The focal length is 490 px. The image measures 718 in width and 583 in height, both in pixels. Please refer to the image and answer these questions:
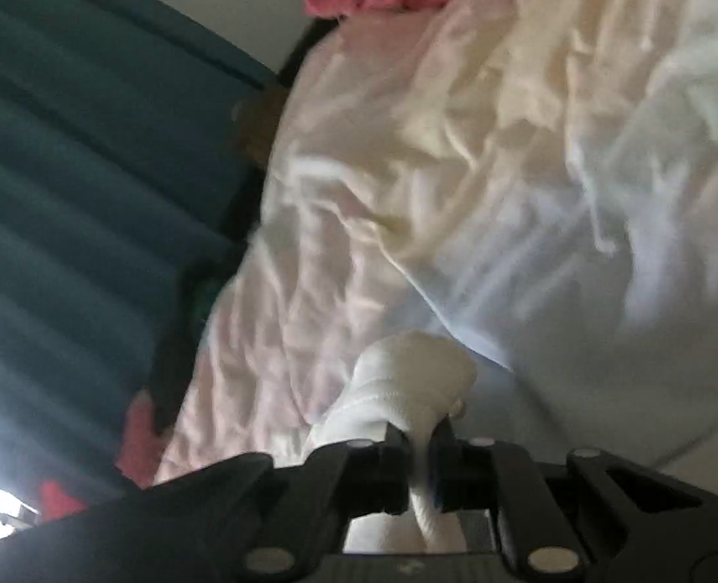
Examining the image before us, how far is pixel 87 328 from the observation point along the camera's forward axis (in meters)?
1.40

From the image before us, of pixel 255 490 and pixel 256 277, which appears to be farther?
pixel 256 277

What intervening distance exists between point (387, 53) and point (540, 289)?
41.2cm

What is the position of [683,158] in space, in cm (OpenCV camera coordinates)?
(13.0, -5.6, 16.2)

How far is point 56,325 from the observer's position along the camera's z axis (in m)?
1.35

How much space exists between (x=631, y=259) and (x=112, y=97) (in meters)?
1.72

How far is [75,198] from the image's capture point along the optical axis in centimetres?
139.2

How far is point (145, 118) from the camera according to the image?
148.0 cm

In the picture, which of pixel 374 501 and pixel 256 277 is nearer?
pixel 374 501

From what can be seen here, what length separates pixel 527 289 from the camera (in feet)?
0.69

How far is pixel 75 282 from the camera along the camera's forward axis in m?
1.39

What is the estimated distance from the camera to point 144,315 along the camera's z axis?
4.816 feet

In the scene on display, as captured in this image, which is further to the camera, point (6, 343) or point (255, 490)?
point (6, 343)

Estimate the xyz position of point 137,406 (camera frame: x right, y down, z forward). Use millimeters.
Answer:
(-707, 349, 1401)

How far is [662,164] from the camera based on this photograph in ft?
0.56

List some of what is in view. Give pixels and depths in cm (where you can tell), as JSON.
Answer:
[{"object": "pale pink bedsheet", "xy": [273, 326], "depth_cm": 46.5}, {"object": "bunched white cotton garment", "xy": [404, 385]}]

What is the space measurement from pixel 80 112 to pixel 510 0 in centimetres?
152.9

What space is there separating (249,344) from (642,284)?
1.299 feet
